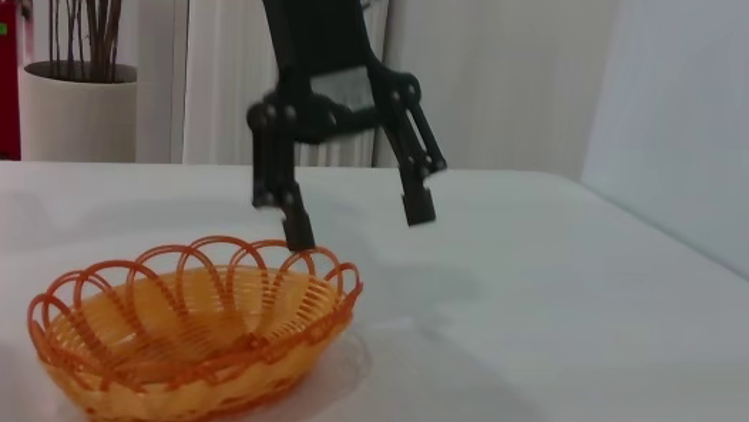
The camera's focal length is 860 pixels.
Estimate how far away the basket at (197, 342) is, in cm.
41.9
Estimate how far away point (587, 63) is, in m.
1.027
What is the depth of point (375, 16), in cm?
168.4
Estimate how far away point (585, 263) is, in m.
0.643
